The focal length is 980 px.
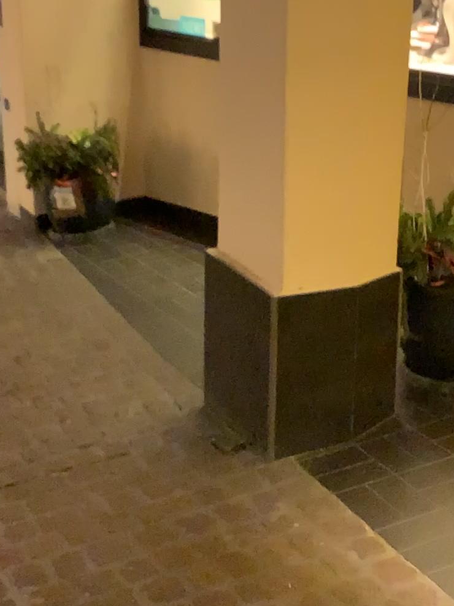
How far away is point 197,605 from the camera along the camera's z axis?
2.20m

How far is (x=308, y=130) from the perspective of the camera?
8.26ft

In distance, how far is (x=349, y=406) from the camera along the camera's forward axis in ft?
9.38

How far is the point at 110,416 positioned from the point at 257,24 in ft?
4.39

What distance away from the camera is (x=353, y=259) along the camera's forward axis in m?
2.73

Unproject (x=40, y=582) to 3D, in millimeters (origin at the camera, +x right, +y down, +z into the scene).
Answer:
(-434, 649, 2311)

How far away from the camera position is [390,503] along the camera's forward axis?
8.42 ft

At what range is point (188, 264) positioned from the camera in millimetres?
4803

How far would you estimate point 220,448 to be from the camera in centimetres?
293

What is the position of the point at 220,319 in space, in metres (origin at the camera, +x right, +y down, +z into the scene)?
(-0.02, 0.05, 3.01)

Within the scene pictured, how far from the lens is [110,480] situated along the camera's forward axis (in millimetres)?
2773

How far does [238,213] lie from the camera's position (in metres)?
2.88

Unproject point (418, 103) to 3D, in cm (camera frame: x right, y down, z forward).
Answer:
(57, -60, 290)
